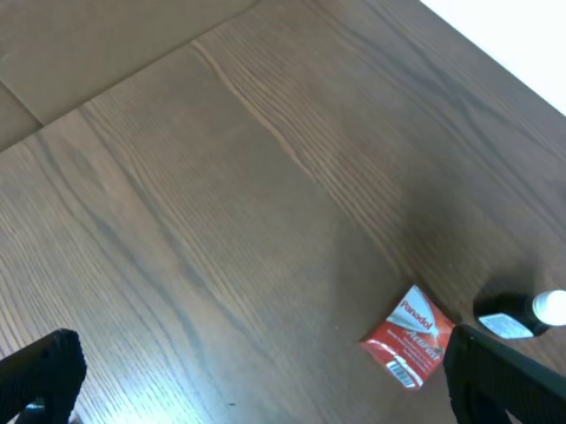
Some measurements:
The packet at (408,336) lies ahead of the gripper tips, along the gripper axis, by twenty-three centimetres.
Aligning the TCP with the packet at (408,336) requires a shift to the right.
